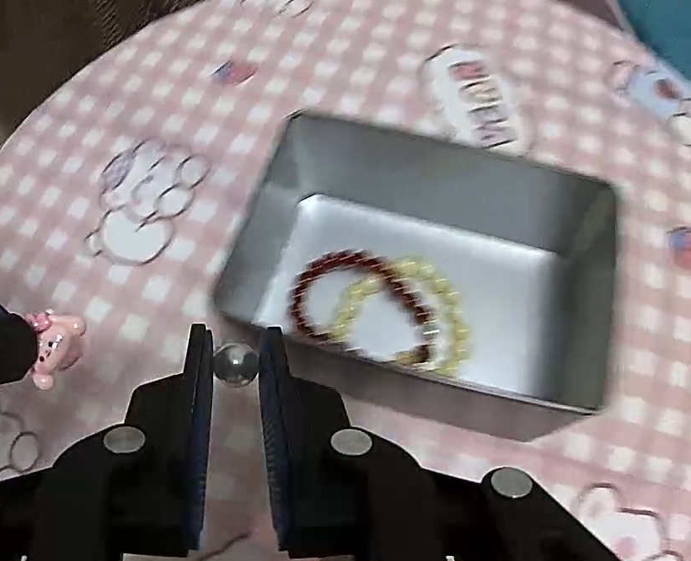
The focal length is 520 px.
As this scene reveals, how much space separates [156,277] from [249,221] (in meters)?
0.09

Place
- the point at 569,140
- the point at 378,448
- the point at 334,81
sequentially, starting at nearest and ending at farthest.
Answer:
the point at 378,448 → the point at 569,140 → the point at 334,81

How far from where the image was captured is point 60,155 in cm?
28.5

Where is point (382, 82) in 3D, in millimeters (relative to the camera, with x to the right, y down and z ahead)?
(26, -118, 301)

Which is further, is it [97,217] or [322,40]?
[322,40]

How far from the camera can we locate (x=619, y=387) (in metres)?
0.22

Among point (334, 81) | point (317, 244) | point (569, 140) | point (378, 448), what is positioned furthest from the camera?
point (334, 81)

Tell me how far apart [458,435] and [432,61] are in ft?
0.72

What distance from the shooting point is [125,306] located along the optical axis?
24.4 centimetres

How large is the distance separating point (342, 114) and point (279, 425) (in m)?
0.23

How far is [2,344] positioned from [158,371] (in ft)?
0.41

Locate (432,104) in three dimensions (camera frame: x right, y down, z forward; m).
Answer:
(0.054, -0.101, 0.292)

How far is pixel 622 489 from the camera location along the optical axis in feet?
0.67

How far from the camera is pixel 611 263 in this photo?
18.4 cm

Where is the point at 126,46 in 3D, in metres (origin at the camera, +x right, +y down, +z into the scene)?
(-0.154, -0.169, 0.325)

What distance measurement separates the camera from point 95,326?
0.24 metres

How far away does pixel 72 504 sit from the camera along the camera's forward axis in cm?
6.1

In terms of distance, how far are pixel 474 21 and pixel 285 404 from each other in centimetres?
31.8

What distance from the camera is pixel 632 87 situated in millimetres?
297

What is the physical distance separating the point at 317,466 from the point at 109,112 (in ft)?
0.97

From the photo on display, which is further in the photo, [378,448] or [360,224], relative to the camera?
[360,224]

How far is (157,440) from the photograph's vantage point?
8.2cm

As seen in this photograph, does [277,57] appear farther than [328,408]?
Yes
